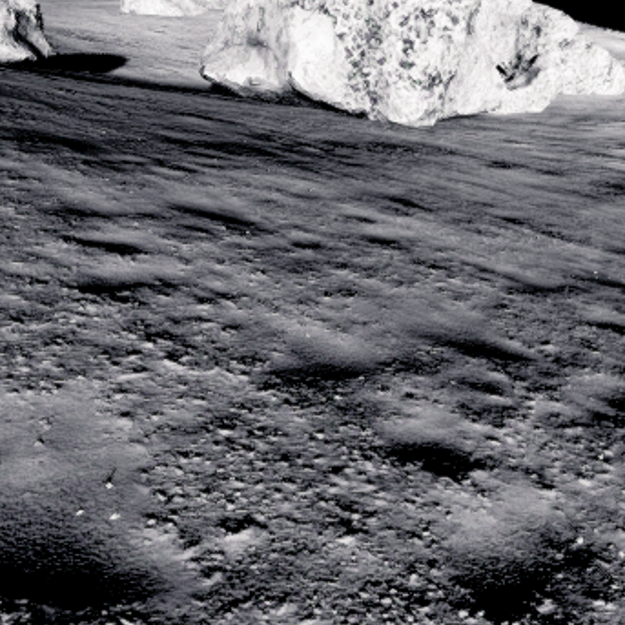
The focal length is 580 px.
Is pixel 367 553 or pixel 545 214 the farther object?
pixel 545 214

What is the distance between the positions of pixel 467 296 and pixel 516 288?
1.01 m

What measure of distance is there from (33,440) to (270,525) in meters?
1.46

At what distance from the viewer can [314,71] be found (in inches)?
904

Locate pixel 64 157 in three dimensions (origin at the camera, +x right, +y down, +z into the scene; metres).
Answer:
(-3.86, -2.46, 9.42)

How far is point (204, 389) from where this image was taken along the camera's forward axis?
4.24 m

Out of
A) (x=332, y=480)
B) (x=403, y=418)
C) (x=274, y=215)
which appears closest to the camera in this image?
(x=332, y=480)

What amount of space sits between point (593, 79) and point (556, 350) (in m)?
37.4

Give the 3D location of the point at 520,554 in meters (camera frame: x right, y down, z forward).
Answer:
(1.18, 1.37, 3.28)

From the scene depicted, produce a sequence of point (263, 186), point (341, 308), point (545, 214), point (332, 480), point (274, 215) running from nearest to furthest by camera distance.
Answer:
point (332, 480)
point (341, 308)
point (274, 215)
point (263, 186)
point (545, 214)

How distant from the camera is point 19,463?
3324mm

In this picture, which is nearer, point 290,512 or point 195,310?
point 290,512

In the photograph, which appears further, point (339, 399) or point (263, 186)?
point (263, 186)

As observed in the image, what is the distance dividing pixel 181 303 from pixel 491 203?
884 cm

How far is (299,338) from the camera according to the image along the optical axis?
204 inches

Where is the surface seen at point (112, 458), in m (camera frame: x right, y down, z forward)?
(-1.13, 0.82, 3.47)

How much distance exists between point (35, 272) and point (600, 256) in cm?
879

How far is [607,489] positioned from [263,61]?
2504 centimetres

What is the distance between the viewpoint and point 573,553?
132 inches

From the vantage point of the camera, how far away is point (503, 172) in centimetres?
1649

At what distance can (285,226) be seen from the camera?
812 cm

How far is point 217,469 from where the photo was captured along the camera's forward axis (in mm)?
3525

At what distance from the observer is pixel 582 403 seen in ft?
16.4
